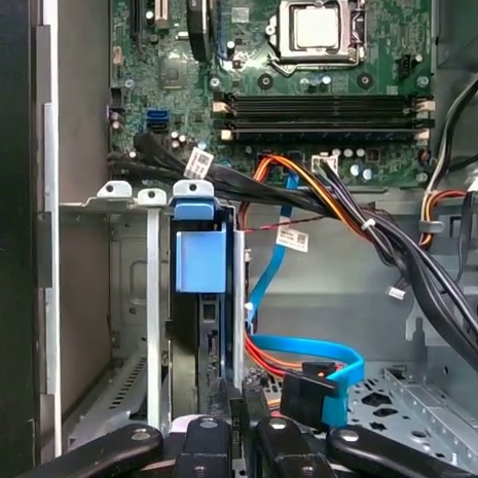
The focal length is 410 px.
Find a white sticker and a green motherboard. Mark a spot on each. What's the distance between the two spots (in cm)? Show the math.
White sticker: at (291, 239), depth ≈ 27.4 cm
Green motherboard: at (159, 76), depth ≈ 31.2 cm
Offset in the image plane ≈ 15.5 cm
Depth offset = 31.2 - 27.4 = 3.8 cm
Total distance = √(offset in the image plane² + depth offset²) = √(15.5² + 3.8²) = 16.0 cm
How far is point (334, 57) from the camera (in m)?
0.302
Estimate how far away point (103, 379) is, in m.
0.272
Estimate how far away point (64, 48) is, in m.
0.227
